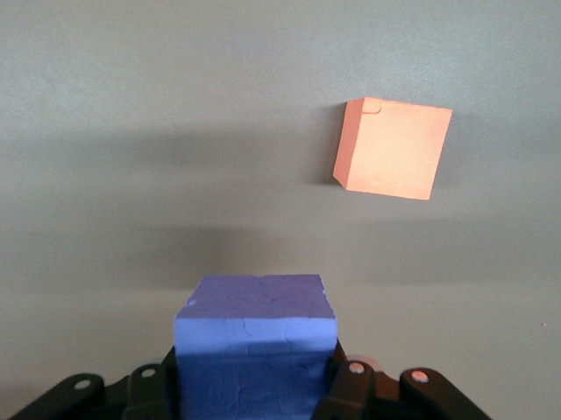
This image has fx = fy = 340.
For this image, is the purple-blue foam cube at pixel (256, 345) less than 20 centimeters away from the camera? yes
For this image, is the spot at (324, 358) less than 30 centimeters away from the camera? yes
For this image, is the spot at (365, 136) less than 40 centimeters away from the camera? yes
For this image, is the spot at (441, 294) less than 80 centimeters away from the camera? yes
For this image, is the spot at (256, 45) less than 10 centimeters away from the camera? no
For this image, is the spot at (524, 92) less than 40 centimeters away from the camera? yes
